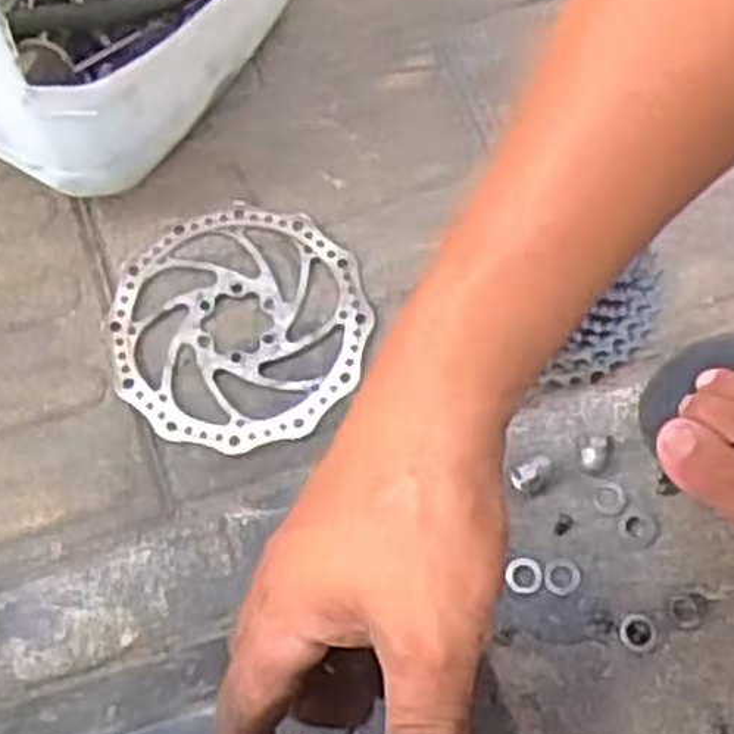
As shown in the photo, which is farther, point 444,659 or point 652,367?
point 652,367

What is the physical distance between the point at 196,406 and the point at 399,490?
299 millimetres

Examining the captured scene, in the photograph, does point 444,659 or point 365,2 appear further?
point 365,2

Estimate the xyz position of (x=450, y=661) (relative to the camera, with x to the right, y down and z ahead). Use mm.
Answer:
(25, 90, 327)

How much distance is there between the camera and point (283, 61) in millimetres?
686

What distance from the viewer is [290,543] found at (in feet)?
1.13

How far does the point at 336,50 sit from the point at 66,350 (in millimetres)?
257

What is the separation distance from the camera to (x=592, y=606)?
569mm

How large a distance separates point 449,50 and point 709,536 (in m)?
0.33

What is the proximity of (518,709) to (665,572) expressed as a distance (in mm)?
106

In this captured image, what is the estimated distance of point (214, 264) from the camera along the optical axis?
0.63 metres

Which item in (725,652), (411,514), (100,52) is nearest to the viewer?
(411,514)

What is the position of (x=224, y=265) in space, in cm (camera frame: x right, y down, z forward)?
(-8.4, -6.0, 63.2)

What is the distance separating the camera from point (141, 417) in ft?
1.97

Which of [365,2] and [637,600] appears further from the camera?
[365,2]

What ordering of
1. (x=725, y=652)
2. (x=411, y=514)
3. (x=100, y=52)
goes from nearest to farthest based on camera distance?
(x=411, y=514) → (x=725, y=652) → (x=100, y=52)

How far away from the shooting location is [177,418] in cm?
59.9

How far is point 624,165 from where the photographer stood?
31.5cm

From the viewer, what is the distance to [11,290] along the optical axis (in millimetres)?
625

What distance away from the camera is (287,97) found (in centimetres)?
67.8

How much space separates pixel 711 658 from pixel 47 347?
1.308 ft

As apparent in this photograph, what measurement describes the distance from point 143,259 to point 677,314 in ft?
1.02

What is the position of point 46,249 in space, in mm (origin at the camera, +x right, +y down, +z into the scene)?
(-192, -70, 635)
